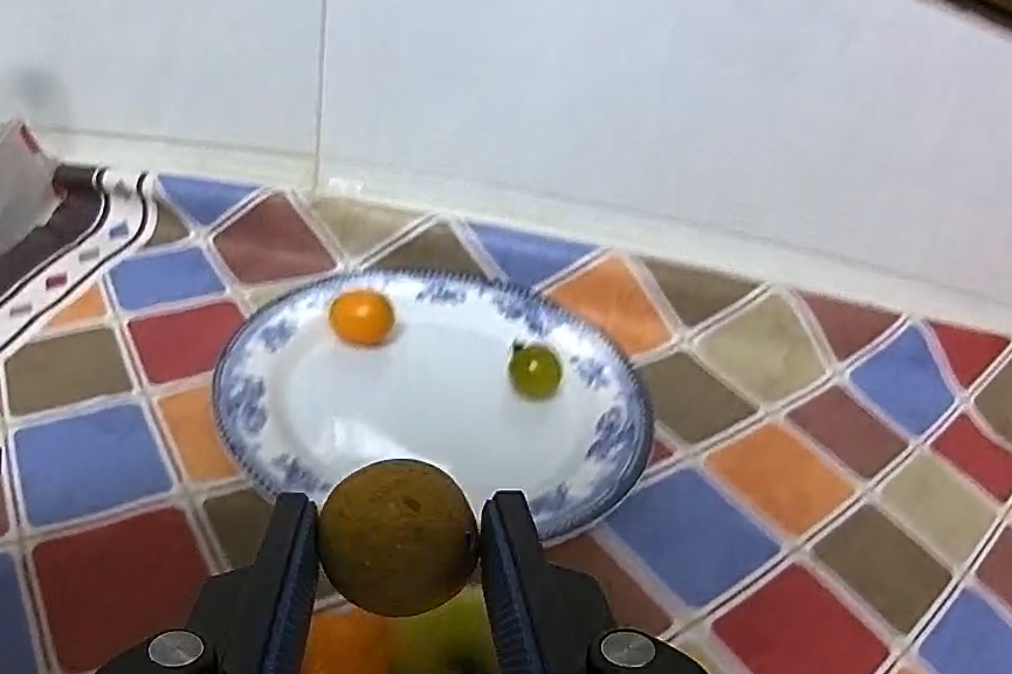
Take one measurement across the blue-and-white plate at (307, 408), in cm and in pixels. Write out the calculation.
Physical size ≈ 22.1 cm
Edges: (219, 361), (652, 431)
Size in pixels = √((652 - 219)² + (431 - 361)²) = 439 px
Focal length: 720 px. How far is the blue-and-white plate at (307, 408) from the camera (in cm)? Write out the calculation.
Depth = focal length × physical size / size in pixels = 720 × 22.1 / 439 = 36.2 cm
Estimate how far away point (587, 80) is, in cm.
41.2
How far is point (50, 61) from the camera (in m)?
0.482
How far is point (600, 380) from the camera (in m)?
0.378
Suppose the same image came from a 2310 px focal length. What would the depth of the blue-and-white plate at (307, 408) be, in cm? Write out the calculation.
Depth = focal length × physical size / size in pixels = 2310 × 22.1 / 439 = 116.3 cm
